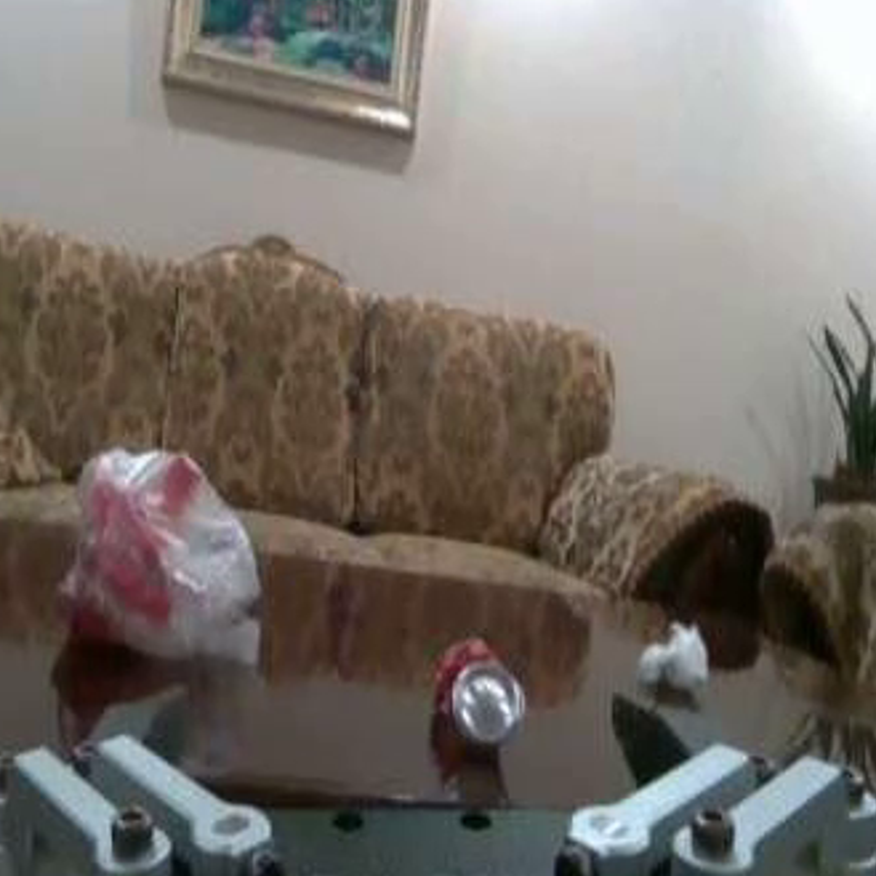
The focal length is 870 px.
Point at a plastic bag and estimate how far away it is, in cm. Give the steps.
Position in the image: (163, 581)
Edges: (79, 547), (254, 562)
Apparent size = √((254 - 79)² + (562 - 547)²) = 176 px
Real size ≈ 16.2 cm
Distance from the camera = focal length · real size / apparent size = 870 · 16.2 / 176 = 80.1 cm
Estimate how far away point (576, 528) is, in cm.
229.3
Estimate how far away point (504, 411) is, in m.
2.50
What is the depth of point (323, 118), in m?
2.75
